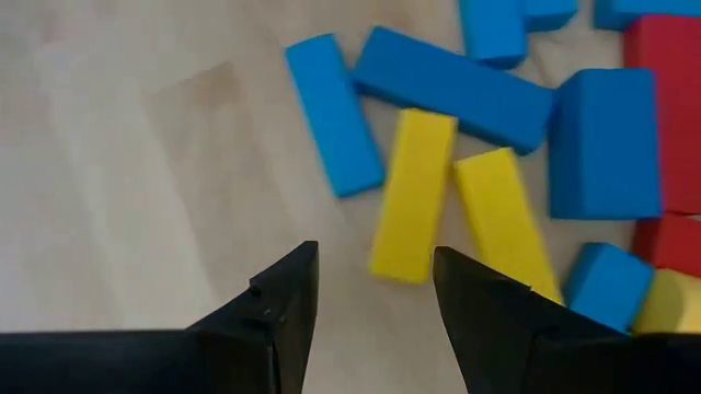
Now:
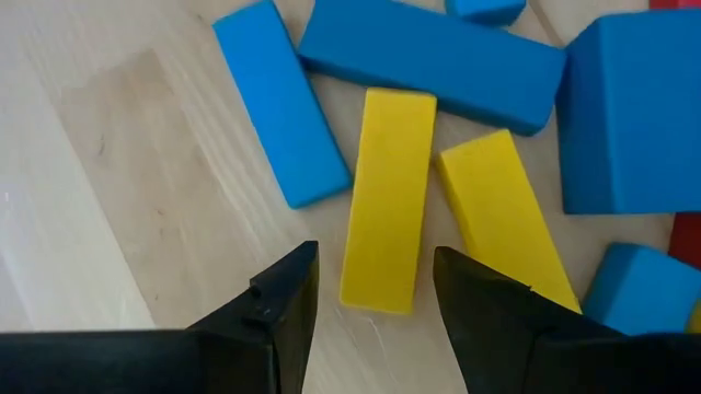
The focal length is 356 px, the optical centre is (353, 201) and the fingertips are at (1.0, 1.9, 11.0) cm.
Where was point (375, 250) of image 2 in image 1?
[403, 232]
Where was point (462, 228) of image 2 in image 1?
[470, 222]
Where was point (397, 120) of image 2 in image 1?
[425, 134]
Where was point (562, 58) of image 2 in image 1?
[551, 98]
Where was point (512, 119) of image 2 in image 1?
[511, 140]
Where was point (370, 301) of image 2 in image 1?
[395, 270]
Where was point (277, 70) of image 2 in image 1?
[335, 89]
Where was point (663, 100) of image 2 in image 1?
[625, 134]
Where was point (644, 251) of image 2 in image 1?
[610, 249]
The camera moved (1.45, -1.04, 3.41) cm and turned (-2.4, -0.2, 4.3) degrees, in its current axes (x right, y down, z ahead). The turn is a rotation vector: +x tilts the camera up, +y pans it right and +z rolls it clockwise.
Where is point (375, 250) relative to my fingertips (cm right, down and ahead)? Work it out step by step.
Same point in image 1: (403, 232)
Lens distortion: small
Without the rotation = (403, 232) rotated by (2.4, 0.2, -4.3) degrees = (406, 213)
Shift in y = 213 − 250 = -37 px
Pixels from centre = 213 − 201 = 12 px
Depth = (focal length × move down − pixels from centre × move ahead) ÷ shift = (356 × (-1.04) − 12 × 3.41) ÷ (-37) = (-370.24 − 40.92) ÷ (-37) = -411.16 ÷ (-37) = 11.1 cm
Right of the camera = (x − centre x) × depth ÷ focal length = (375 − 353) × 11.1 ÷ 356 = 0.7 cm
Down from the camera = (y − centre y) × depth ÷ focal length = (250 − 201) × 11.1 ÷ 356 = 1.5 cm
From the fingertips = (right, down, depth) − fingertips = (0.7, 1.5, 11.1) − (1.0, 1.9, 11.0) = (-0.3, -0.4, 0.1) cm
Between the fingers? yes
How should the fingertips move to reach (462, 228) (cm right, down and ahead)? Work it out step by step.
Same point in image 1: (470, 222)
Lens distortion: small
Without the rotation = (470, 222) rotated by (2.4, 0.2, -4.3) degrees = (472, 198)
Shift in y = 198 − 228 = -30 px
Pixels from centre = 198 − 201 = -3 px
Depth = (focal length × move down − pixels from centre × move ahead) ÷ shift = (356 × (-1.04) − (-3) × 3.41) ÷ (-30) = (-370.24 − (-10.23)) ÷ (-30) = -360.01 ÷ (-30) = 12.0 cm
Right of the camera = (x − centre x) × depth ÷ focal length = (462 − 353) × 12.0 ÷ 356 = 3.7 cm
Down from the camera = (y − centre y) × depth ÷ focal length = (228 − 201) × 12.0 ÷ 356 = 0.9 cm
From the fingertips = (right, down, depth) − fingertips = (3.7, 0.9, 12.0) − (1.0, 1.9, 11.0) = (2.7, -1.0, 1.0) cm
Between the fingers? maybe
